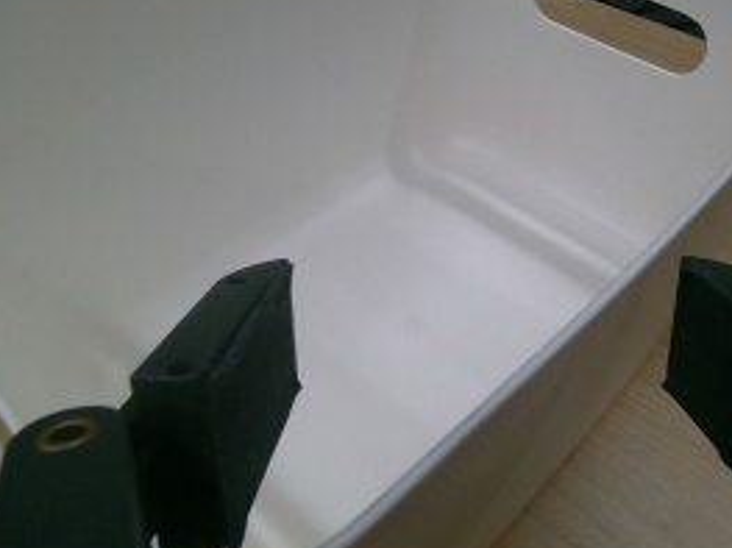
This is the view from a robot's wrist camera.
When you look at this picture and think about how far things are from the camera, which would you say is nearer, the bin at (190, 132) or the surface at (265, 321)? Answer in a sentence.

Looking at the bin at (190, 132) and the surface at (265, 321), what sits nearer the lens is the surface at (265, 321).

